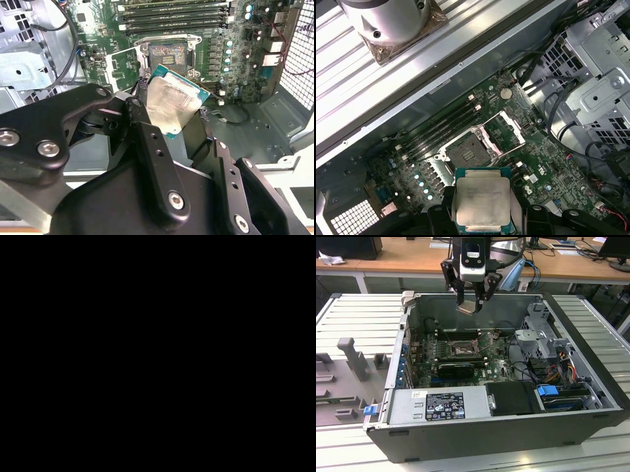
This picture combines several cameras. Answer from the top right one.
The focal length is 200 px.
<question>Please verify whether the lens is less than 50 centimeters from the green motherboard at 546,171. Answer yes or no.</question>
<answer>yes</answer>
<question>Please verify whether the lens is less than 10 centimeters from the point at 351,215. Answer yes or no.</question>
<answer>no</answer>
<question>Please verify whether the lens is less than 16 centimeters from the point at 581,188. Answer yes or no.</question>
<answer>no</answer>
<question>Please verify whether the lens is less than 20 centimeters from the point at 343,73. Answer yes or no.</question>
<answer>no</answer>
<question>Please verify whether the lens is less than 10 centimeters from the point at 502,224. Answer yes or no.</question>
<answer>no</answer>
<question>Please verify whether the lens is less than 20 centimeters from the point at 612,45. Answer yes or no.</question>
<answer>no</answer>
